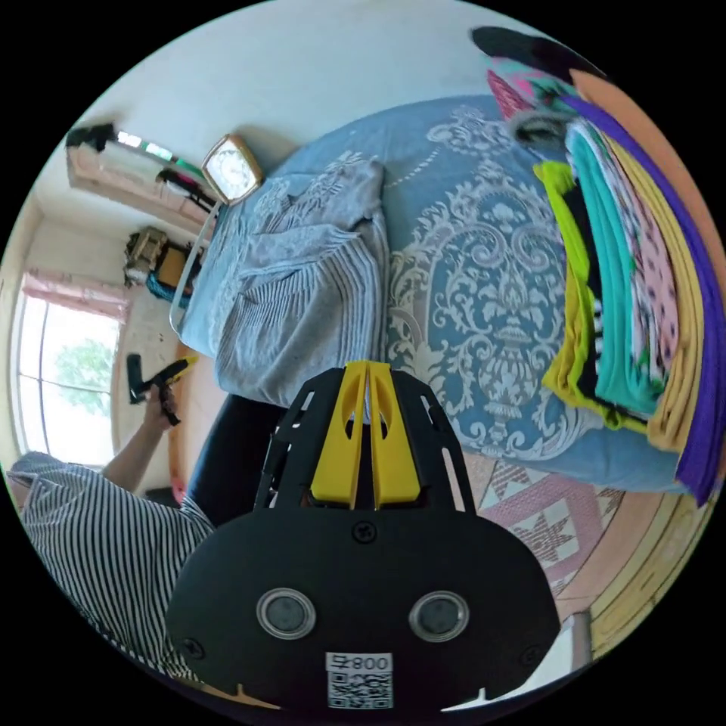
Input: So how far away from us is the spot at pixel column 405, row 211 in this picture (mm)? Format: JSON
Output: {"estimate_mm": 375}
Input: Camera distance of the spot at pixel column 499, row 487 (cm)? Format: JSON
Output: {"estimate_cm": 71.0}
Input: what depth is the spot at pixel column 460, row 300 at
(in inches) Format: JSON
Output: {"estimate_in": 11.9}
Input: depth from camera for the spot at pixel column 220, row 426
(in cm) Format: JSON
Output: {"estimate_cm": 49.4}
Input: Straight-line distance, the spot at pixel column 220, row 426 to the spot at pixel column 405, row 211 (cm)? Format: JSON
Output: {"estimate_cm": 70.6}
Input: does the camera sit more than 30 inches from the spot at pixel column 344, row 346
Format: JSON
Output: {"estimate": false}
